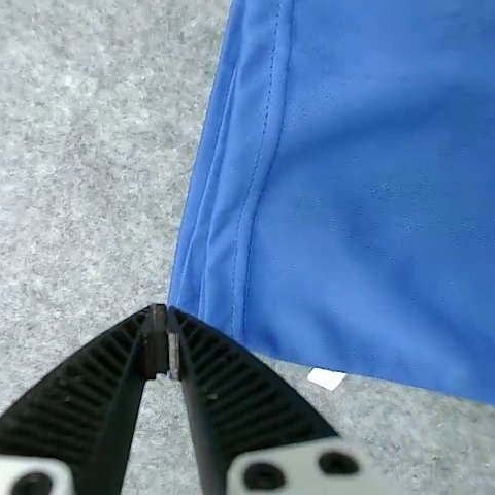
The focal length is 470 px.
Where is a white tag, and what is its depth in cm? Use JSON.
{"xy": [326, 378], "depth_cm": 20.4}
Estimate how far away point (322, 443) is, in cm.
7.9
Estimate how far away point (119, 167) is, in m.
0.186
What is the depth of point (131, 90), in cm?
17.7
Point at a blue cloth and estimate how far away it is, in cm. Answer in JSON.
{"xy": [354, 236], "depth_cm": 18.4}
